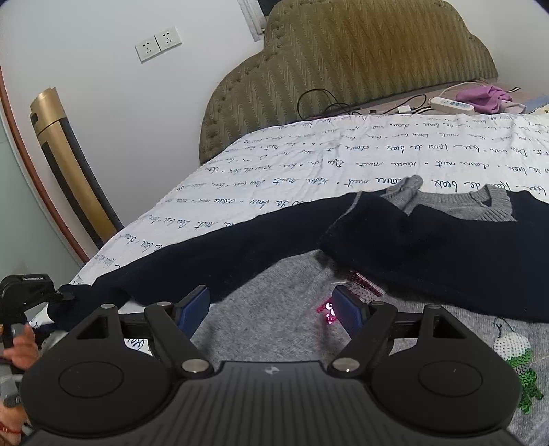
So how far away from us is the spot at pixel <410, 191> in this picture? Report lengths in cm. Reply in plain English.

The camera sees the spot at pixel <410, 191> at a depth of 26.6 centimeters.

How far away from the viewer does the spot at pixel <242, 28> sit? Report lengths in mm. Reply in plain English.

In this image, the depth of the spot at pixel <242, 28> is roughly 773 millimeters.

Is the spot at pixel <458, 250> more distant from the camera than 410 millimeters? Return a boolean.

false

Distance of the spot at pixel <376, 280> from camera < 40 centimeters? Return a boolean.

true

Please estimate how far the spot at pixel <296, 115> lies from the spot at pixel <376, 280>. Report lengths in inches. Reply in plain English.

The real-world distance between the spot at pixel <296, 115> and the spot at pixel <376, 280> is approximately 35.1 inches.

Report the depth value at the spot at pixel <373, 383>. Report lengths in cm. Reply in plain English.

From the viewpoint of this photo, the spot at pixel <373, 383> is 4.7 centimeters away.

